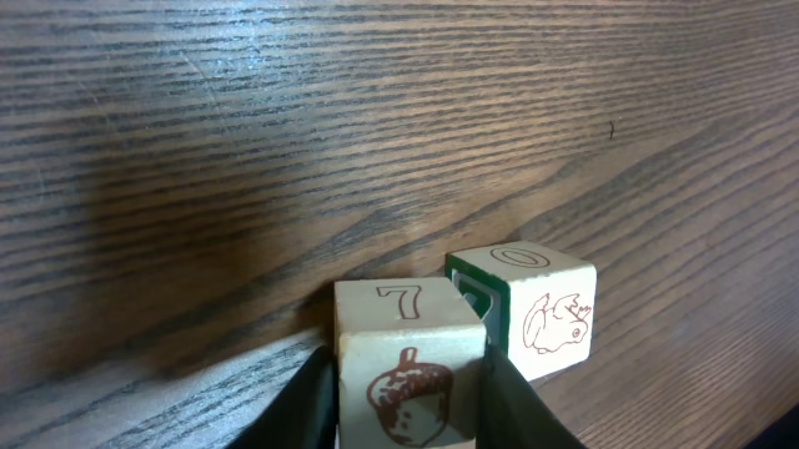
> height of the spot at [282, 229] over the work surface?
0.0 centimeters
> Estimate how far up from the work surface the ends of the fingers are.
2.4 centimeters
